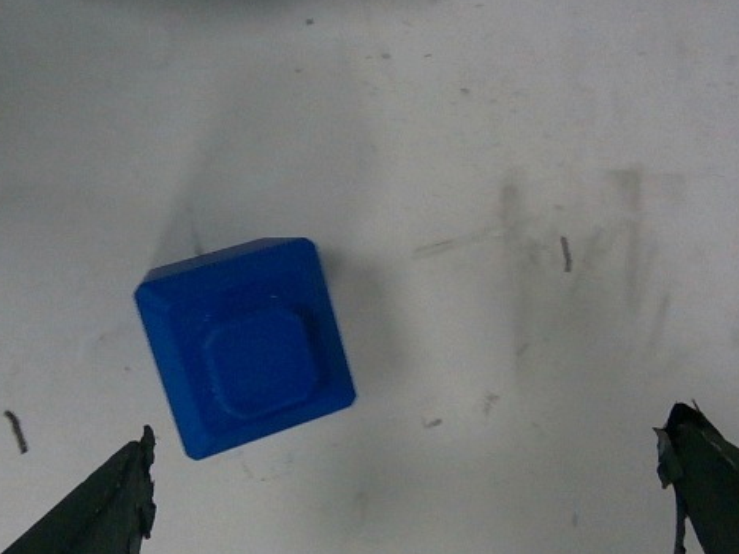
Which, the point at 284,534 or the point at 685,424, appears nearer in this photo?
the point at 685,424

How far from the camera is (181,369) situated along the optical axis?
0.143m

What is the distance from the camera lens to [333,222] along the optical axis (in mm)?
230

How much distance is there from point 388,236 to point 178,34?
10.1 cm

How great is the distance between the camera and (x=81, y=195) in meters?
0.202

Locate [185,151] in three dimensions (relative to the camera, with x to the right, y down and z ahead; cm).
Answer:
(-6.2, -4.3, 21.2)

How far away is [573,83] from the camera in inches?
10.24

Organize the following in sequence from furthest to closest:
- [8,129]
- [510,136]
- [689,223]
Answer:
[689,223]
[510,136]
[8,129]

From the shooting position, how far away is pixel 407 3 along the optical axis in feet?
0.775

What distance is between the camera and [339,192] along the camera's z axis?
0.757 ft

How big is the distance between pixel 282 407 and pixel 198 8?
0.145 meters

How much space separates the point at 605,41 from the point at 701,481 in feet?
0.708

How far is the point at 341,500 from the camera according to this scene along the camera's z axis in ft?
0.778

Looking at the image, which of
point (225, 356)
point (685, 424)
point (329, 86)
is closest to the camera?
point (685, 424)

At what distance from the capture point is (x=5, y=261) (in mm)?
196

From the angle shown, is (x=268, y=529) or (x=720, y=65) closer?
(x=268, y=529)

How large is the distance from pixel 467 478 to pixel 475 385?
0.038 metres

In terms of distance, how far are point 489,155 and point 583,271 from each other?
0.208ft

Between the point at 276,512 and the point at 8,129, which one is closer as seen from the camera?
the point at 8,129

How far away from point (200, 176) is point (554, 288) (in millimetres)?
147

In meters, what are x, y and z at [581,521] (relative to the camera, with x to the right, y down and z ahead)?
(0.092, 0.106, 0.273)

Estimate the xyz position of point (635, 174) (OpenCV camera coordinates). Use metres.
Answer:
(0.111, -0.043, 0.272)

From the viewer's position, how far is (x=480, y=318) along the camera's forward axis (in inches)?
9.92
